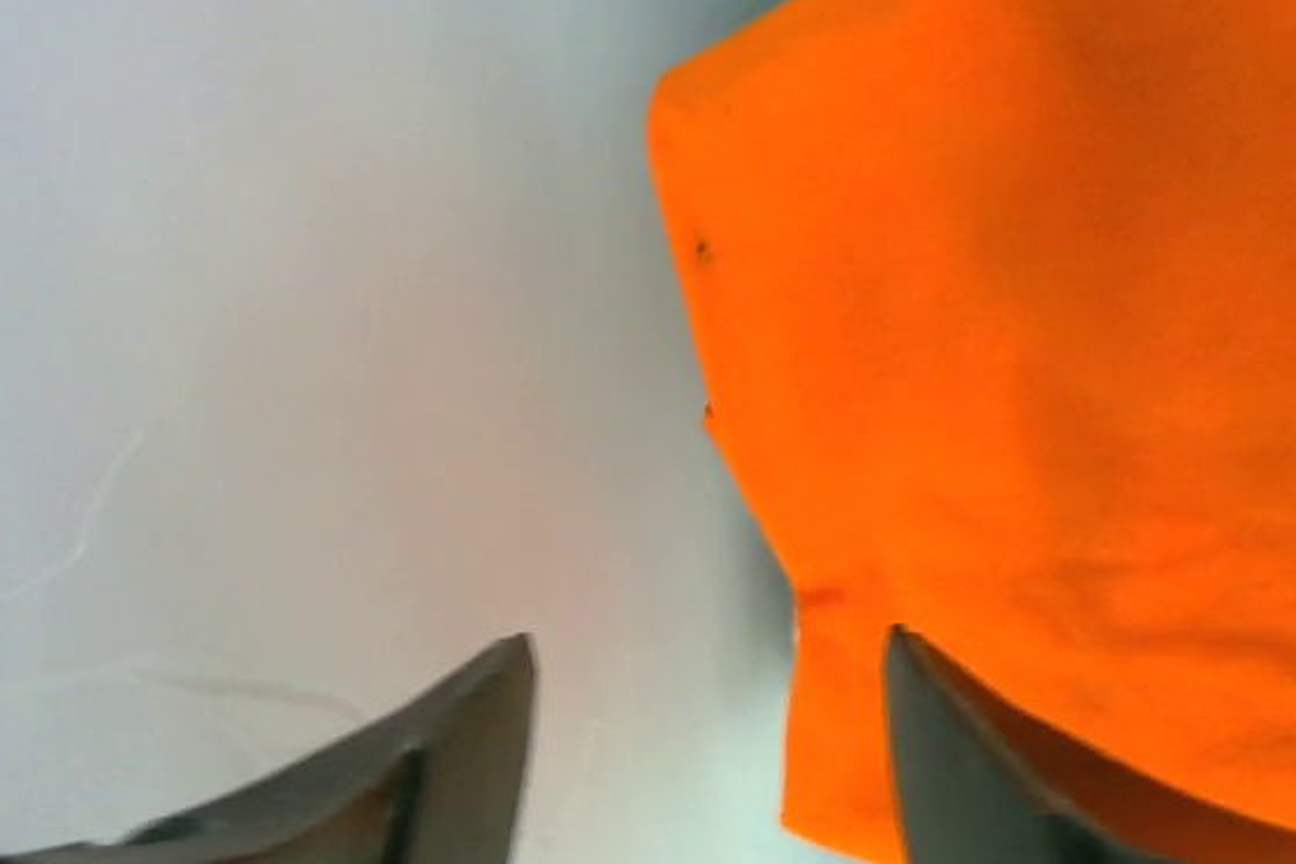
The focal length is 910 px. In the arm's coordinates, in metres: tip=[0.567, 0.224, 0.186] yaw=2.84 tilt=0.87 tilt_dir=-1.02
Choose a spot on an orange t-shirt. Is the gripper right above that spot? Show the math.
Orange t-shirt: at (1062, 262)
Spot straight below the gripper: (974, 508)
Gap right in the picture ~ 0.013 m
Gap up in the picture ~ 0.056 m
Picture right, in the arm's axes = (cos(yaw), sin(yaw)) = (cos(2.84), sin(2.84)) = (-0.955, 0.297)
Picture up, in the arm's axes = (-sin(yaw), cos(yaw)) = (-0.297, -0.955)
Move = gap right * picture right + gap up * picture up = 0.013 * (-0.955, 0.297) + 0.056 * (-0.297, -0.955) = (-0.029, -0.050) m
New position = tip + move = (0.567, 0.224) + (-0.029, -0.050) = (0.538, 0.174) m
Length of the move = sqrt((-0.029)**2 + (-0.050)**2) = 0.058 m
Lined up (within 0.02 m)? 0.058 >= 0.02, so no
